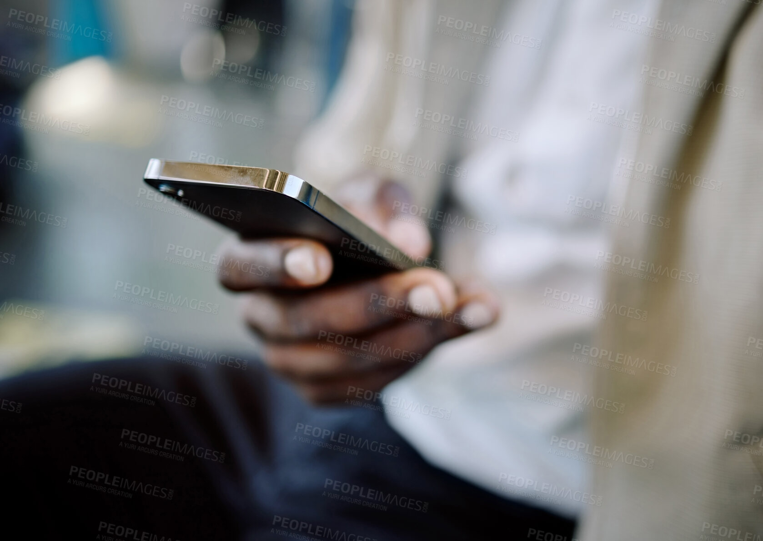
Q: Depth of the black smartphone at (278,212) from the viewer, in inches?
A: about 8.8 inches
